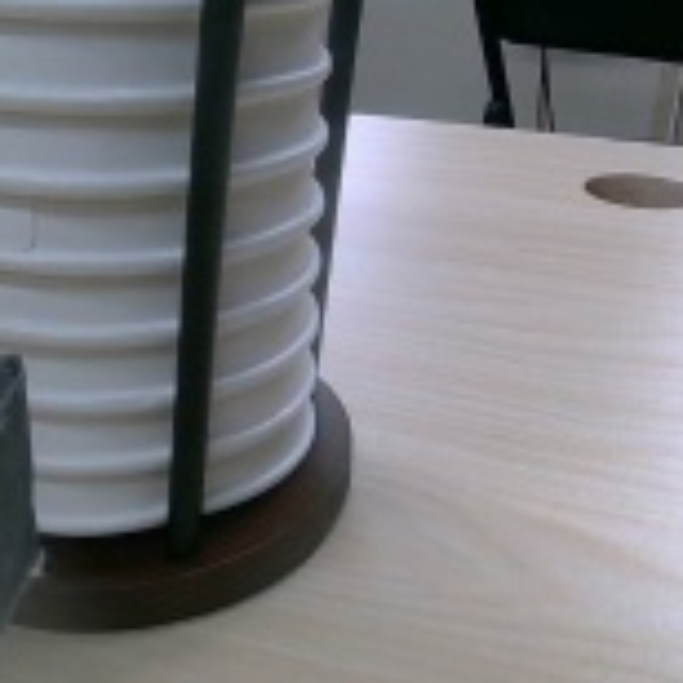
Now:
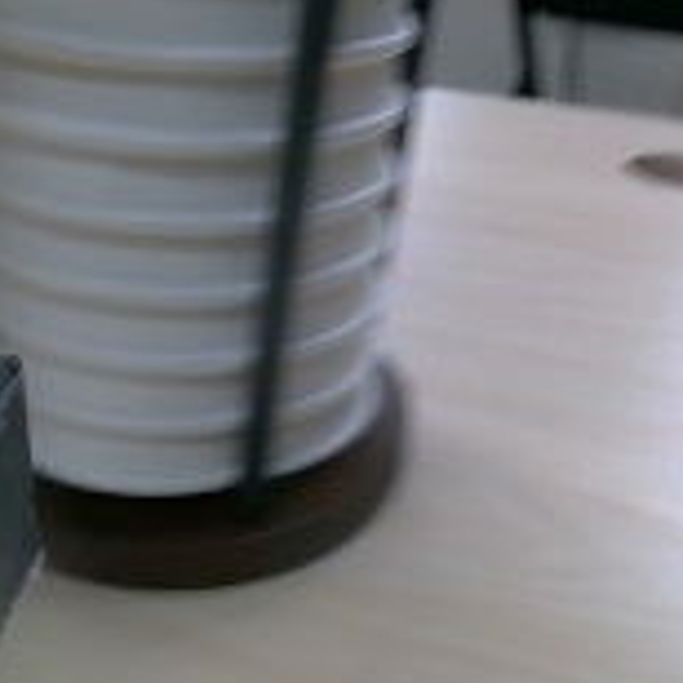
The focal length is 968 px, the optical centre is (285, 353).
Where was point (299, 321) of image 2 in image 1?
[224, 356]
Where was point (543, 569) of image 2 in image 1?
[483, 597]
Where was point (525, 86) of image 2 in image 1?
[497, 111]
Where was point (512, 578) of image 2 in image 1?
[451, 607]
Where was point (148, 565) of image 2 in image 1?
[82, 606]
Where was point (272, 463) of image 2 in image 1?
[206, 499]
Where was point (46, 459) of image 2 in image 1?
out of view
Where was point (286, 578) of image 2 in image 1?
[223, 615]
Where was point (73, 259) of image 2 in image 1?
out of view
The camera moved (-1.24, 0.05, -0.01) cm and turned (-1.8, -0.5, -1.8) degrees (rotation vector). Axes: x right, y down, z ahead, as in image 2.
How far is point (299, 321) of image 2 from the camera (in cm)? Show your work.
Same point in image 1: (224, 356)
Lens distortion: small
Without the rotation = (224, 356) rotated by (1.8, 0.5, 1.8) degrees = (233, 324)
Shift in x = 233 - 299 = -66 px
Pixels from centre = 233 - 285 = -52 px
Depth = (focal length * move right - pixels from centre * move ahead) / shift = (968 * (-1.24) - (-52) * (-0.01)) / (-66) = (-1200.32 - 0.52) / (-66) = -1200.84 / (-66) = 18.2 cm
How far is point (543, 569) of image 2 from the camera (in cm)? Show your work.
Same point in image 1: (483, 597)
Lens distortion: small
Without the rotation = (483, 597) rotated by (1.8, 0.5, 1.8) degrees = (483, 571)
Shift in x = 483 - 543 = -60 px
Pixels from centre = 483 - 285 = 198 px
Depth = (focal length * move right - pixels from centre * move ahead) / shift = (968 * (-1.24) - 198 * (-0.01)) / (-60) = (-1200.32 - (-1.98)) / (-60) = -1198.34 / (-60) = 20.0 cm
